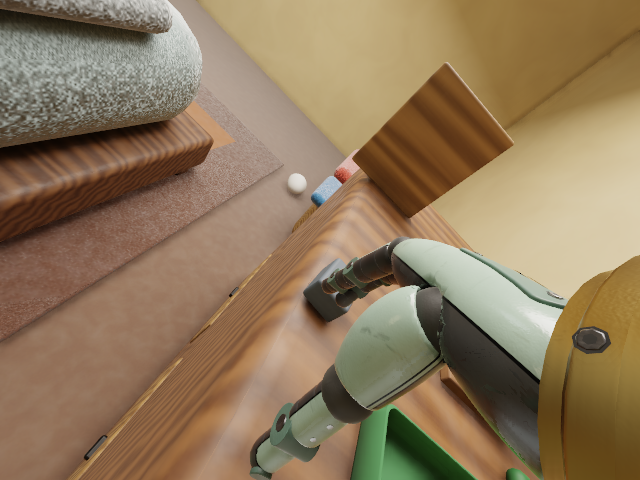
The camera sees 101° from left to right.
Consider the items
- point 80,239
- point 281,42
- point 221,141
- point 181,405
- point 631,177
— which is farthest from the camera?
point 281,42

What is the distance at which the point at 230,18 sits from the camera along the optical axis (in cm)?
264.5

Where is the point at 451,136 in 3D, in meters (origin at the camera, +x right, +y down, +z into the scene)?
(0.232, -0.183, 0.463)

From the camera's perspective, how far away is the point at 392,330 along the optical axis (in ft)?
0.24

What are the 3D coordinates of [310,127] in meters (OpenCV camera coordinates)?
(-0.100, -1.189, 2.777)

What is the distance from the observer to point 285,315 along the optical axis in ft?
0.78

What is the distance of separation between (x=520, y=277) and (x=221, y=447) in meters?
0.18

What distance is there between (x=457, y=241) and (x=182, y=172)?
4.115 feet

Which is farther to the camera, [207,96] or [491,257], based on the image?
[207,96]

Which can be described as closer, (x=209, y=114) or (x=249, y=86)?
(x=209, y=114)

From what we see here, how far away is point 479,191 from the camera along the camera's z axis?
1.90 meters

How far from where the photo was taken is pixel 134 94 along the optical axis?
29.50 inches

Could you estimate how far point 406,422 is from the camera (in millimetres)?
214

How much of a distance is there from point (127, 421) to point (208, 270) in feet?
2.32

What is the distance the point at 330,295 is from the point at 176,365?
1.713 ft

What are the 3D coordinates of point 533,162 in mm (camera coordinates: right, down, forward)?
(1331, -483, 1638)

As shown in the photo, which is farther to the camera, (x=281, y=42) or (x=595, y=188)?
(x=281, y=42)

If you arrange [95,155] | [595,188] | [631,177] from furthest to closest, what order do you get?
[595,188] > [631,177] > [95,155]

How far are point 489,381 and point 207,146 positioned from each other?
1384 millimetres

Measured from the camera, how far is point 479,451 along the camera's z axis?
295 mm

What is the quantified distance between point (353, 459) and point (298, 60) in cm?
314.1

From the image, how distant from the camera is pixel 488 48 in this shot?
2145mm

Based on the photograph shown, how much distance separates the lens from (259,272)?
29.82 inches
